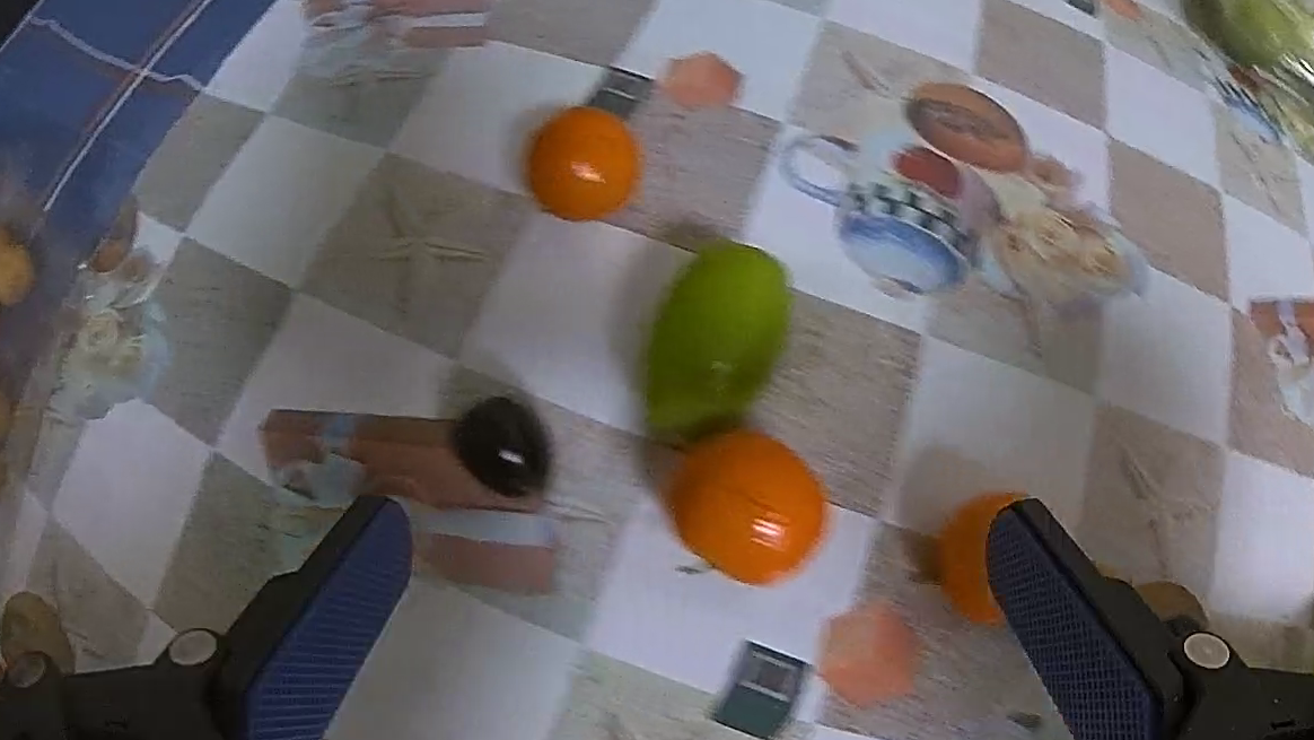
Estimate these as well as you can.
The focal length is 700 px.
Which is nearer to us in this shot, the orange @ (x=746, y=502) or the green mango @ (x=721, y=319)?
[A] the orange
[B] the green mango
A
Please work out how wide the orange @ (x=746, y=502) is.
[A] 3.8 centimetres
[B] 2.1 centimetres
A
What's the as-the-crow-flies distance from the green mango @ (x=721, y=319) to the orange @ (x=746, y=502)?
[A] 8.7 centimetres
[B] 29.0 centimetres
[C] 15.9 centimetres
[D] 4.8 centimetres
D
